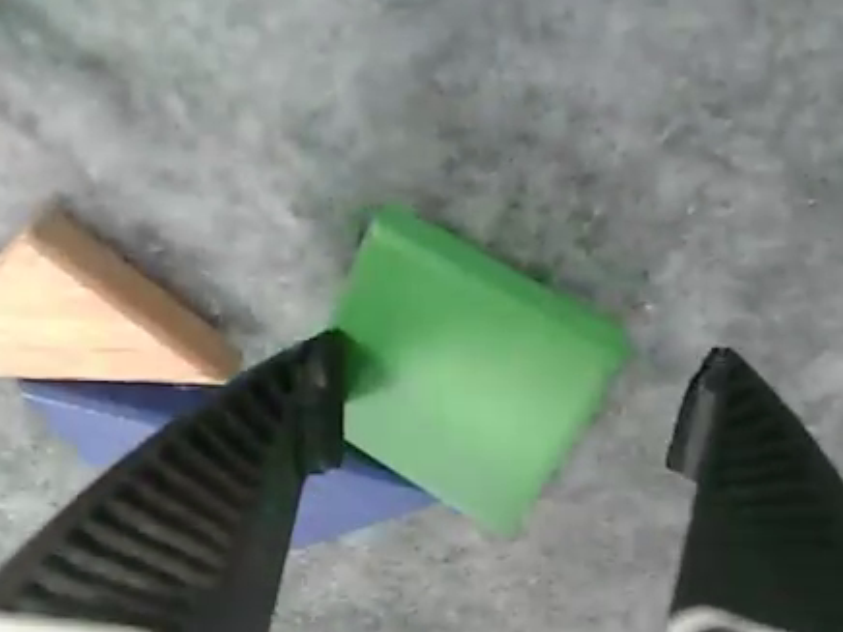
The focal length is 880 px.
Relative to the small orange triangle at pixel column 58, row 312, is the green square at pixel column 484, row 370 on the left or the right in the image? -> right
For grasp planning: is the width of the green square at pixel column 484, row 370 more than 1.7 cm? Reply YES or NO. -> YES
